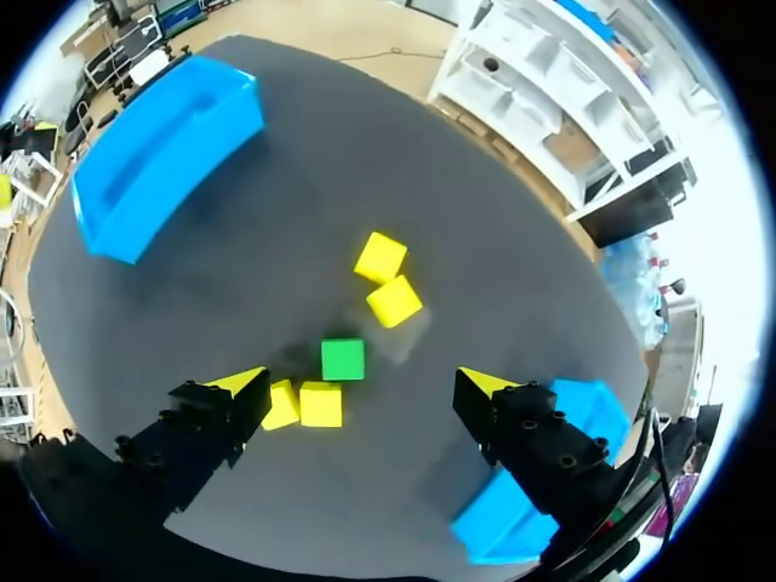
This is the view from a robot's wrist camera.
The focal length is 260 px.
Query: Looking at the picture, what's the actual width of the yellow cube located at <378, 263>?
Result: 3.0 cm
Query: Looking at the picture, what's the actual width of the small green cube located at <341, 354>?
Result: 3.0 cm
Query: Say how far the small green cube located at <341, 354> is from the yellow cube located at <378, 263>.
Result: 7.2 cm
